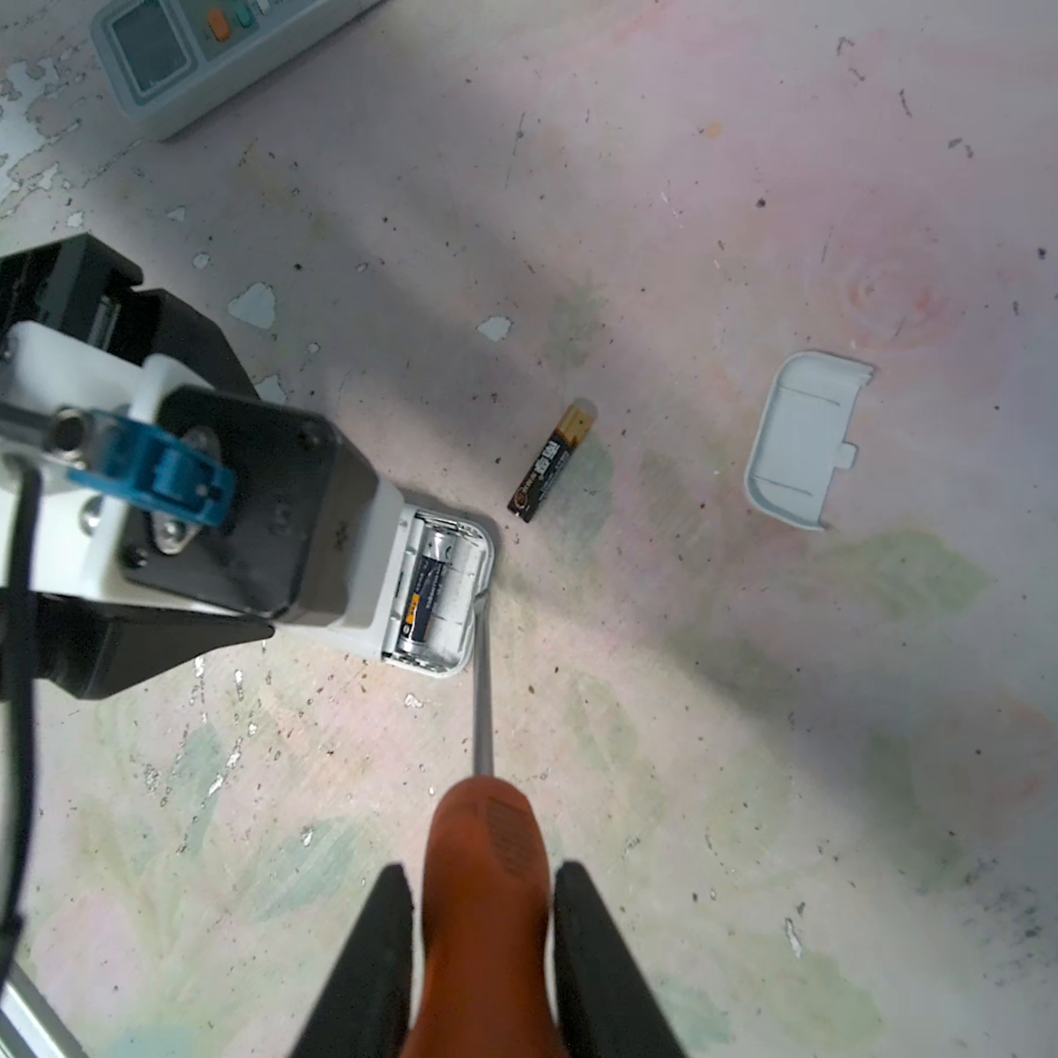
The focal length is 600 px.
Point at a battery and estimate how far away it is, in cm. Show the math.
Location: (438, 541)
Opposite edges: (405, 650), (443, 531)
Span in the image = √((443 - 405)² + (650 - 531)²) = 125 px
True span ≈ 4.3 cm
Distance = focal length · true span / span in the image = 600 · 4.3 / 125 = 20.6 cm
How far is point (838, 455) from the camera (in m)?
0.211
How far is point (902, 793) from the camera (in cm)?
20.2
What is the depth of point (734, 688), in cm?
21.1
